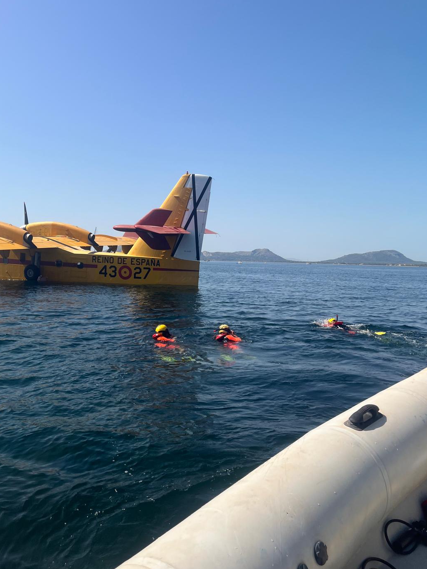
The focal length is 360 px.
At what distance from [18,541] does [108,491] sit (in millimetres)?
1258

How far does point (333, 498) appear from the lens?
3.19 meters

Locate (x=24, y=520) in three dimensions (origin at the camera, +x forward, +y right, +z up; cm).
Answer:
(494, -251, -313)

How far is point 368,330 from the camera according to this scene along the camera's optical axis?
17.9 meters

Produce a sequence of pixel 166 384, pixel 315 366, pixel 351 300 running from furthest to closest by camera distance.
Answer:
pixel 351 300
pixel 315 366
pixel 166 384

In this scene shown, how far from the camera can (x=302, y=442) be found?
3.76 metres

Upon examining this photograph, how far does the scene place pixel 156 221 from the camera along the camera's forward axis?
2965cm

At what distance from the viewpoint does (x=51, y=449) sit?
21.7ft

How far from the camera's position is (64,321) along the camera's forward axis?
17.3m

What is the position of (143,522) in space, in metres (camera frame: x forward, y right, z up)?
(4.93, -0.93, -3.16)

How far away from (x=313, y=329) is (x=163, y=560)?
16227 millimetres

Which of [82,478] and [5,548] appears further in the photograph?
[82,478]

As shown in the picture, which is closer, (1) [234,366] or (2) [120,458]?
(2) [120,458]

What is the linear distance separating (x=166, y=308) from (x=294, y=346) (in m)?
9.74

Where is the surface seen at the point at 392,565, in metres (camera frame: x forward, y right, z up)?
(3.70, 1.79, -2.81)

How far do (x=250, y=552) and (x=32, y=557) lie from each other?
3271 millimetres

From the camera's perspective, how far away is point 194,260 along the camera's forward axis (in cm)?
3073

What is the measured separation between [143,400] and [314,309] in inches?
732

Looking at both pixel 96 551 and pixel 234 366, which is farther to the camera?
pixel 234 366

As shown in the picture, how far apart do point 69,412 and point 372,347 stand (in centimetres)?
1151

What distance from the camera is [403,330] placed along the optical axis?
1814cm

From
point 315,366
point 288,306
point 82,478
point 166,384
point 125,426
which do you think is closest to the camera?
point 82,478

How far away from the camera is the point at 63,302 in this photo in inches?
890
